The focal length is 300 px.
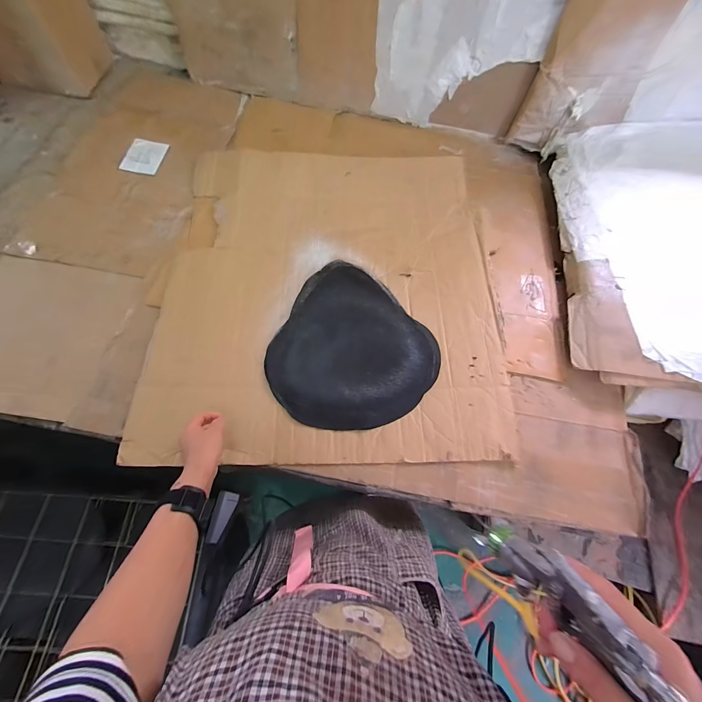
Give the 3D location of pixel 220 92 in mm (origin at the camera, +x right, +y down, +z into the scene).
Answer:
(-452, -895, 1050)

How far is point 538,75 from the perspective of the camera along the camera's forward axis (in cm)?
88.1

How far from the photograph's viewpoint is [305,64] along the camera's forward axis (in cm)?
96.3

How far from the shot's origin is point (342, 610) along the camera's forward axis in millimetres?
268

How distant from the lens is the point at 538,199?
3.098ft

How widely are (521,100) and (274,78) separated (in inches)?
31.65

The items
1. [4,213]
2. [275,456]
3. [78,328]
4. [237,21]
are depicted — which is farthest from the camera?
[237,21]

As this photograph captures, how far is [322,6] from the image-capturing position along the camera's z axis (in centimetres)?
84.6

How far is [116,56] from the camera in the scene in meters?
1.048

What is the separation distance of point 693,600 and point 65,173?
8.191 feet

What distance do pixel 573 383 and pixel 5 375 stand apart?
1.276m

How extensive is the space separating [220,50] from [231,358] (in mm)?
1036

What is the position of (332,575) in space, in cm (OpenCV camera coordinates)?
(-2.3, 27.7, 37.5)

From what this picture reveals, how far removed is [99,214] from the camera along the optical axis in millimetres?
812

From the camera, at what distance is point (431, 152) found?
1048 millimetres

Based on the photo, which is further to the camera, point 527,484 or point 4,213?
point 4,213

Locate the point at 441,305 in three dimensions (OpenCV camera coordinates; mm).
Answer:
(224, -113, 754)

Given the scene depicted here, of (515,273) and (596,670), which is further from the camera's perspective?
(515,273)

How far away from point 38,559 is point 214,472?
2.109ft

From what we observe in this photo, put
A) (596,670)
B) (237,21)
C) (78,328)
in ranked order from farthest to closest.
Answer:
(237,21) > (78,328) > (596,670)

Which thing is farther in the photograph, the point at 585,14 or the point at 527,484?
the point at 585,14

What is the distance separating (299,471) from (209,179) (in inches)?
32.78

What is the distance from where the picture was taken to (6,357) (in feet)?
2.213
